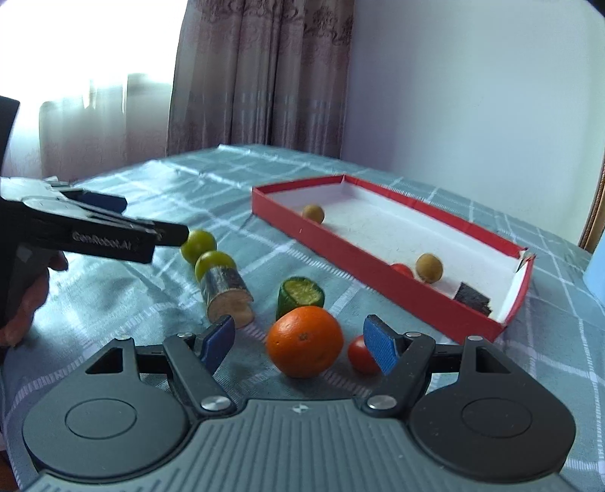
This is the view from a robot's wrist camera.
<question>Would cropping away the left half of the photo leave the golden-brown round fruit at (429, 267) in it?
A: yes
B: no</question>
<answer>A</answer>
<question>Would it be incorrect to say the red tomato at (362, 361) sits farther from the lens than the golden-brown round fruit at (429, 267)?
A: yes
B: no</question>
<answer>A</answer>
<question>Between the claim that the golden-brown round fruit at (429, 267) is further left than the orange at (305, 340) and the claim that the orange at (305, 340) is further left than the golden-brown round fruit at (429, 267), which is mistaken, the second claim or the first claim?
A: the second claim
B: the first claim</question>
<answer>B</answer>
